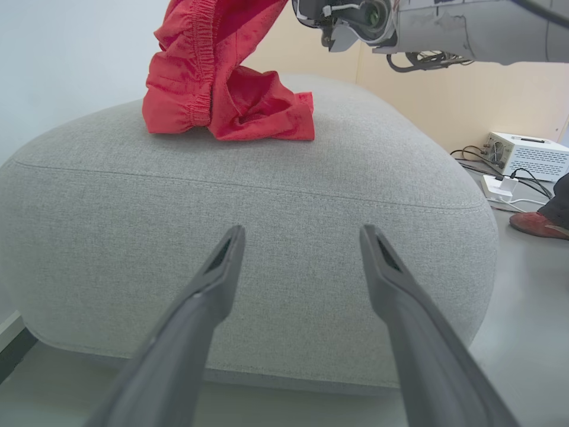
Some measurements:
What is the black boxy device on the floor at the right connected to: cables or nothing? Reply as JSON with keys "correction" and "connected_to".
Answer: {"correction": "The boxy device is white, not black.", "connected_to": "There are cables beside it, but it is not clear which ones connect to it."}
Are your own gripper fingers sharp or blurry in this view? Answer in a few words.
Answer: Blurry and out of focus.
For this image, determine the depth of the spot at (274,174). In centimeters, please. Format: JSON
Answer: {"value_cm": 27.6}
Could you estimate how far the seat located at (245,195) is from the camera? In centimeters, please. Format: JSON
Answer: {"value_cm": 26.4}
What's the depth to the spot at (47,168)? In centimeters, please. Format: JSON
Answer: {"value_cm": 27.8}
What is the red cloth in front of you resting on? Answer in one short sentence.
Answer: The red cloth is on top of a grey upholstered seat.
